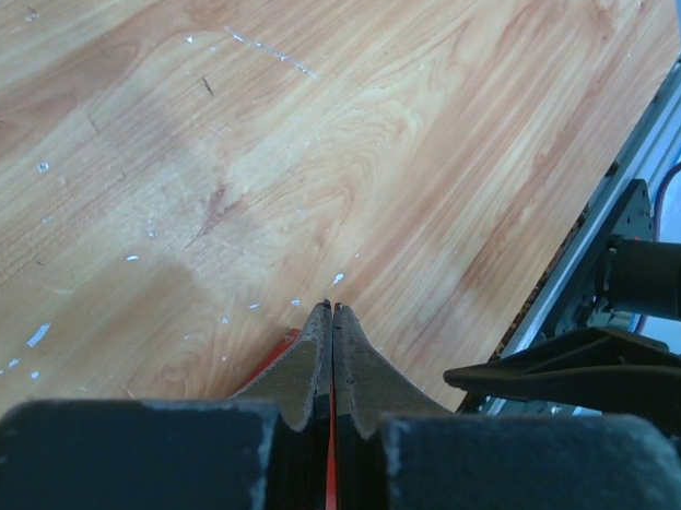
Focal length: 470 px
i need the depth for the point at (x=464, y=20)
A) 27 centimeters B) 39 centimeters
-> A) 27 centimeters
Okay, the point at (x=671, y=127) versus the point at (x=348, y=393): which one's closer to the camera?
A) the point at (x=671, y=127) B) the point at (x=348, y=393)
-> B) the point at (x=348, y=393)
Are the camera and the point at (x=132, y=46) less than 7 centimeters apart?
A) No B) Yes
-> A) No
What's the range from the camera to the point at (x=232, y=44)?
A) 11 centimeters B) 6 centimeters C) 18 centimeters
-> C) 18 centimeters
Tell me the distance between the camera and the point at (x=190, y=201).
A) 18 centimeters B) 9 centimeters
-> A) 18 centimeters
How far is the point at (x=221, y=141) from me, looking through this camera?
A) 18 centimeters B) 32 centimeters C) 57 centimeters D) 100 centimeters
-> A) 18 centimeters
